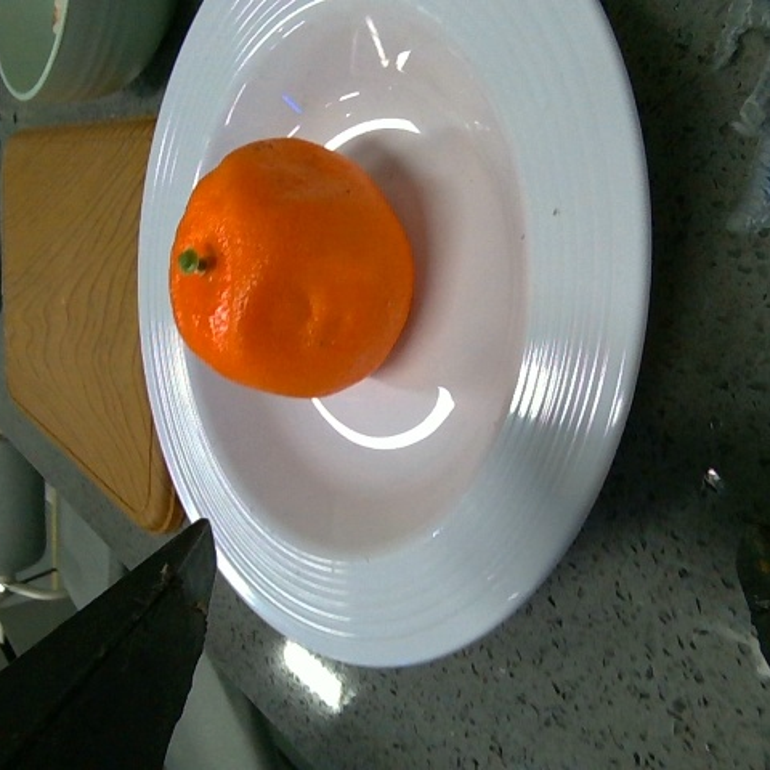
What's the length of the vector from the wooden cutting board located at (69, 177) to the orange located at (291, 273)? A rough figure will do.
Answer:
Straight line: 30 cm.
Need depth of the orange from the camera. A rough figure will do.
Answer:
16 cm, roughly.
What width must the gripper clear to close on the orange? A rough figure will do.
Answer:
Roughly 7 cm.
What depth does the camera see the wooden cutting board at? A rough figure will do.
Answer:
Looks like 38 cm.
